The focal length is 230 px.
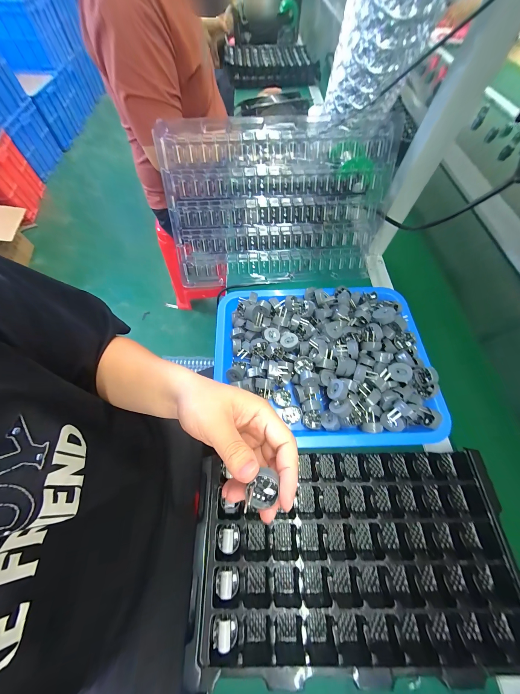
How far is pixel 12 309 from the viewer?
0.200 metres

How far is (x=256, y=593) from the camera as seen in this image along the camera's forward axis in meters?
0.257

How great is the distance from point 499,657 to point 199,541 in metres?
0.314

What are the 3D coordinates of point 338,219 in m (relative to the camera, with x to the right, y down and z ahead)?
(0.139, -0.227, 0.402)

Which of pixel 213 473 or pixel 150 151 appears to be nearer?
pixel 213 473

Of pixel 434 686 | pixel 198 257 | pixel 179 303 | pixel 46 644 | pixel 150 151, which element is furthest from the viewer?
pixel 179 303

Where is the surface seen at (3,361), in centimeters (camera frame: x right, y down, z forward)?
(-20.7, 1.2, 18.1)

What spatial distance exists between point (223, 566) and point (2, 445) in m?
0.243

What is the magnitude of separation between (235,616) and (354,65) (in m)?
0.697

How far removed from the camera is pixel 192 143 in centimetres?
35.0

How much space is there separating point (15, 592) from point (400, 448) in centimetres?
41.0

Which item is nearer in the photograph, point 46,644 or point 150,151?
point 46,644

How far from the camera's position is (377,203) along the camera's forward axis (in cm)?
39.6

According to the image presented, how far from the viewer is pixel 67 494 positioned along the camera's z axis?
8.64 inches

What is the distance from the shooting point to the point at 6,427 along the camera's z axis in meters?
0.179

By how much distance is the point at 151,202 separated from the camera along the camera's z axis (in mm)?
808

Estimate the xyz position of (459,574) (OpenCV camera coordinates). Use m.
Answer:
(0.234, 0.266, 0.264)

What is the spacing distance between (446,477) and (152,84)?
2.960 feet

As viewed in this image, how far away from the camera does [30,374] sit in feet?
0.654

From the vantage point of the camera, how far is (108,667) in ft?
1.004

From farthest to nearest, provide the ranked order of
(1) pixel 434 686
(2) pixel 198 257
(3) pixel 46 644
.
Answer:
1. (2) pixel 198 257
2. (1) pixel 434 686
3. (3) pixel 46 644

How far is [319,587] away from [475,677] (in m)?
0.147

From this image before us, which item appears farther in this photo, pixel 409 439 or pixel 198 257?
pixel 198 257
